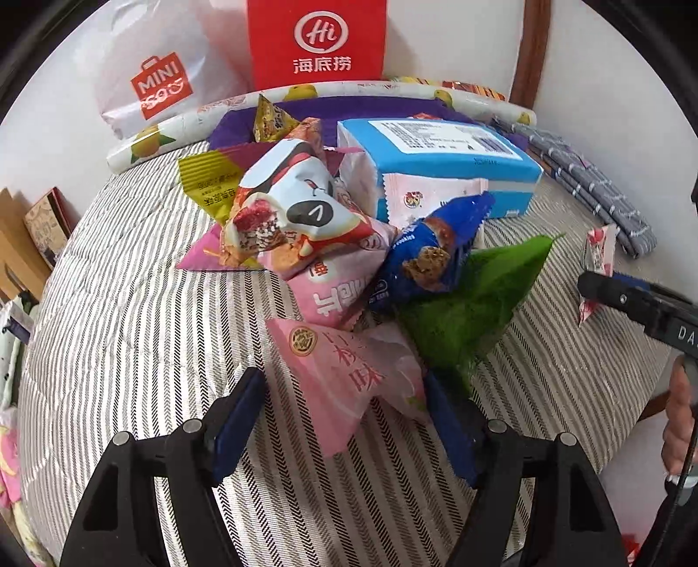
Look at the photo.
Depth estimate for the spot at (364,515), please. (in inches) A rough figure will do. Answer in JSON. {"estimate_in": 3}
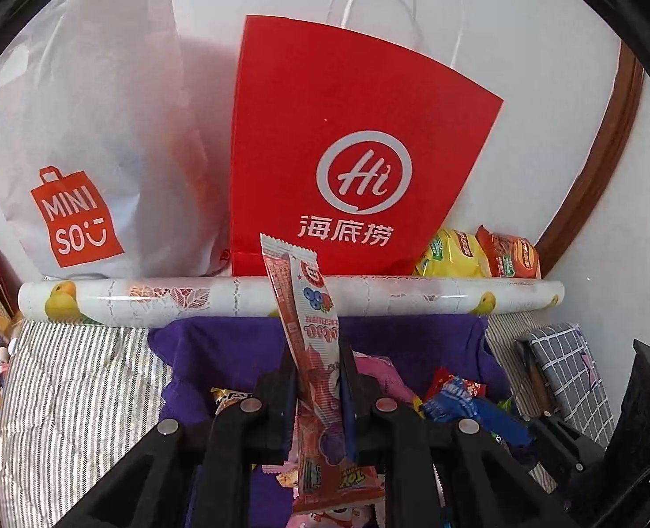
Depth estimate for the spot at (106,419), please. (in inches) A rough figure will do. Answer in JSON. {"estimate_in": 6}
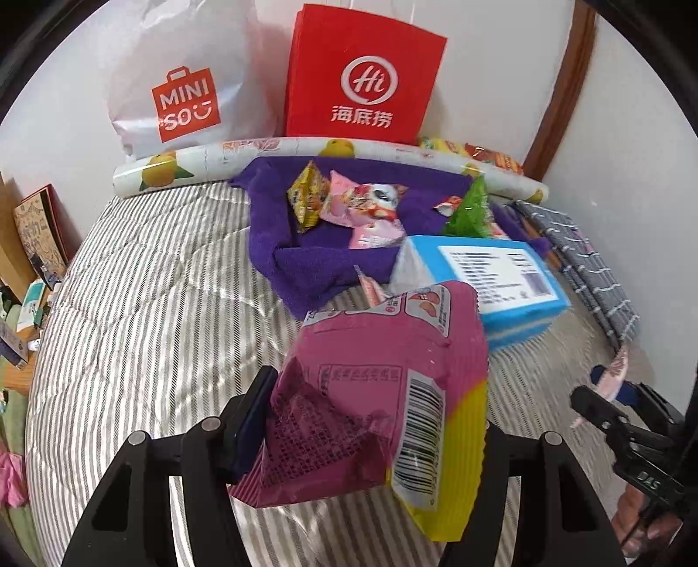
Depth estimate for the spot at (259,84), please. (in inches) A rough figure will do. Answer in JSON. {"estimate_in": 11}
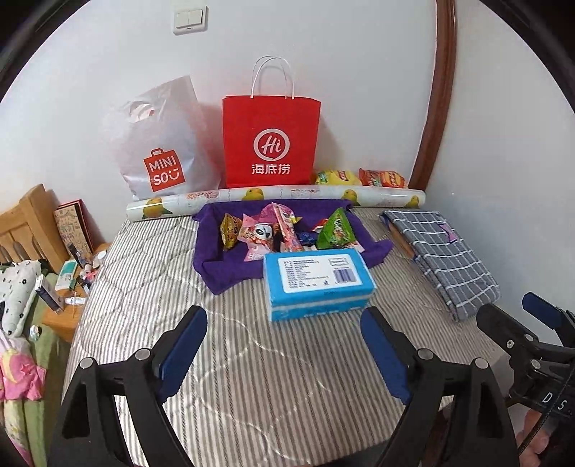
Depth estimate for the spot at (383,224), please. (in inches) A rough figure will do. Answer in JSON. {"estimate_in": 21}
